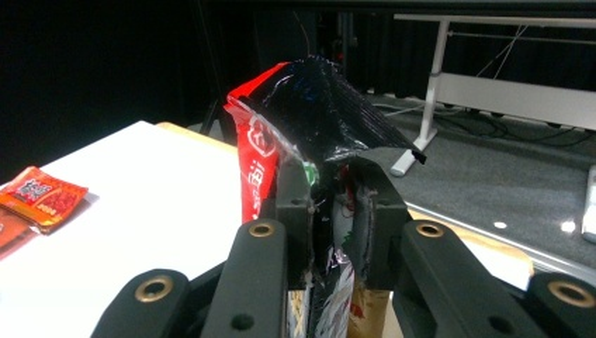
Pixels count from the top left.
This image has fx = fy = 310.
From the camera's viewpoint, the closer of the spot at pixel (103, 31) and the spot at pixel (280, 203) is the spot at pixel (280, 203).
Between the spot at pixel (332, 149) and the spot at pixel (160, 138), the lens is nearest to the spot at pixel (332, 149).
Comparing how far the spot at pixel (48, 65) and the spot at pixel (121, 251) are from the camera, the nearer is the spot at pixel (121, 251).
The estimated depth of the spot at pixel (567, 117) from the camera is 130.7 cm.
